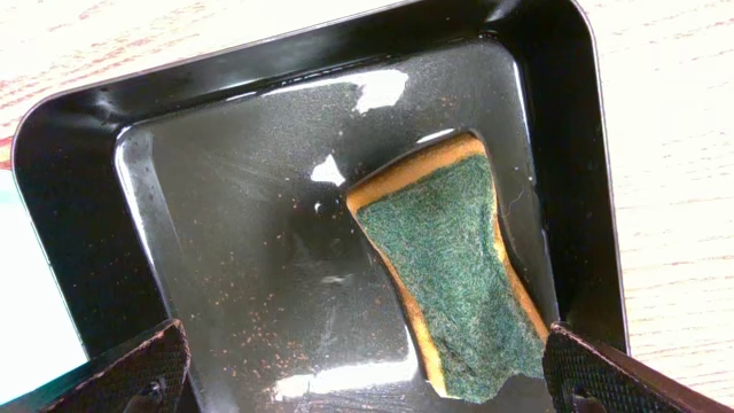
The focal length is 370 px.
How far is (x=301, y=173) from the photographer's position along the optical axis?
15.7cm

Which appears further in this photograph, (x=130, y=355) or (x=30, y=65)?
(x=30, y=65)

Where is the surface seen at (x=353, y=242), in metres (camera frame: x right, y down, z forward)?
(-0.004, 0.016, 0.162)

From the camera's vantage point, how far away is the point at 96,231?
145mm

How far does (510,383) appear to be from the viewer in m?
0.172

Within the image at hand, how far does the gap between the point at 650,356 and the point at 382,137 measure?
0.159 m

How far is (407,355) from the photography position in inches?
6.76

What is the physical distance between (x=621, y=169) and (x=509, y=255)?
0.191 ft

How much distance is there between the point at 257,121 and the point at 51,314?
13.7 centimetres

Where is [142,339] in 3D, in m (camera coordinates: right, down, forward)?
(-0.048, 0.029, 0.080)

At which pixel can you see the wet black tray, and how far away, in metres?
[79,149], 0.139 metres

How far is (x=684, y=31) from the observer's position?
0.144 m

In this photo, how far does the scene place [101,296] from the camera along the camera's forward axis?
0.465 feet

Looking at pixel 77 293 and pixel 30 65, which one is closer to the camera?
pixel 77 293

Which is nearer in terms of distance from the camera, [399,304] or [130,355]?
[130,355]

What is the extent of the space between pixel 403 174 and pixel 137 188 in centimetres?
11.5

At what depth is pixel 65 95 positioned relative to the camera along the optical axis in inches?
4.56

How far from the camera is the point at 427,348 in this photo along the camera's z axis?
14.5 centimetres
